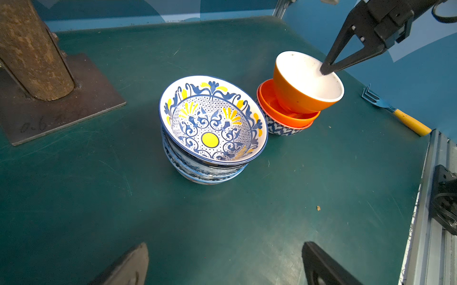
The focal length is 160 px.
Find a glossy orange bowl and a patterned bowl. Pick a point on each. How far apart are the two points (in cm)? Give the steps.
Glossy orange bowl: at (299, 95), depth ≈ 22.9 cm
Patterned bowl: at (213, 120), depth ≈ 21.9 cm
Difference across the image ≈ 12.7 cm
Depth difference = 22.9 - 21.9 = 1.0 cm
Distance = √(difference across the image² + depth difference²) = √(12.7² + 1.0²) = 12.7 cm
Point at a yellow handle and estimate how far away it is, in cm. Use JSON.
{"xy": [413, 124], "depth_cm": 46.0}
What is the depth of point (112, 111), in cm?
25.0
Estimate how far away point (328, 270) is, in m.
0.065
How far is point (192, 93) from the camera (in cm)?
19.3
